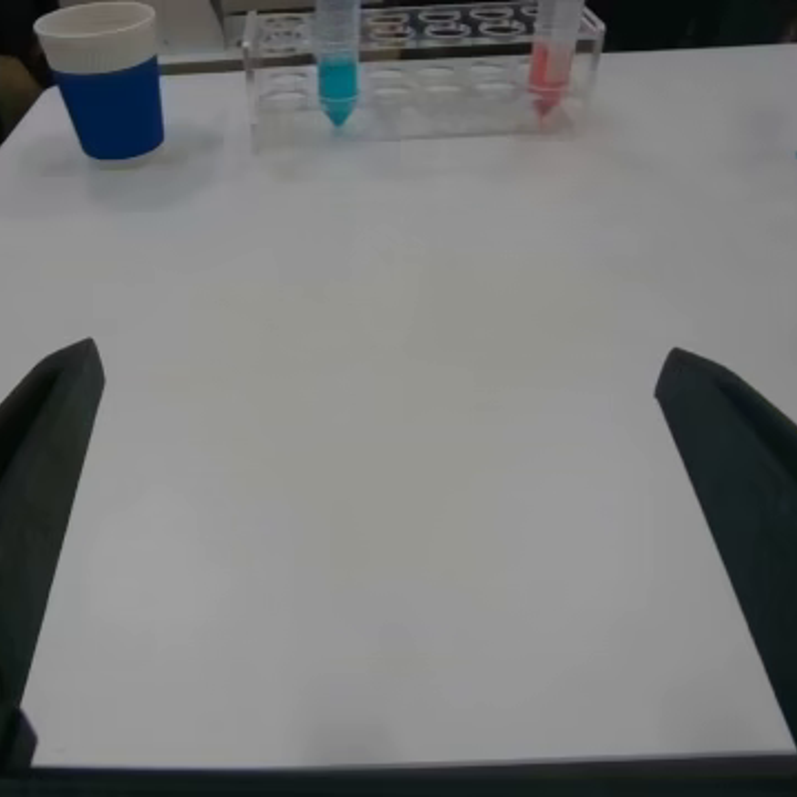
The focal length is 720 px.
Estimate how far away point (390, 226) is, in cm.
42.9
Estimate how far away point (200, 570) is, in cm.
25.8
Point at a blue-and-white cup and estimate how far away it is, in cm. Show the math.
Position in the image: (87, 58)
Edge pixels: (60, 88), (159, 74)
Apparent span = sqrt((159 - 60)^2 + (88 - 74)^2) = 100 px
Real span: about 6.4 cm
Depth = focal length * real span / apparent span = 720 * 6.4 / 100 = 46.1 cm
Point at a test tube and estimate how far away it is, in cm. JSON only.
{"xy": [337, 100], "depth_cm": 49.5}
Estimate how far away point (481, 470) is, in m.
0.286
